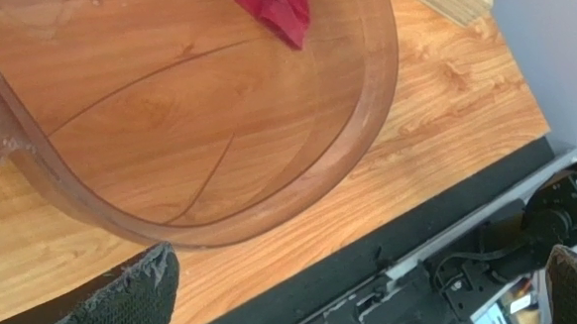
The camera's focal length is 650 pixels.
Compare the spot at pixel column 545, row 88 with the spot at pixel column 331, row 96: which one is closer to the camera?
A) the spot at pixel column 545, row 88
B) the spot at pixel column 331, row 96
B)
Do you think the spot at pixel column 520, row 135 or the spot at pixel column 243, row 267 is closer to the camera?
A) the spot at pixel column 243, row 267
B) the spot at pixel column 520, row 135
A)
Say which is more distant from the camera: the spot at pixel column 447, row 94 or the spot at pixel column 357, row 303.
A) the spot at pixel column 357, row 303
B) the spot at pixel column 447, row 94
B)
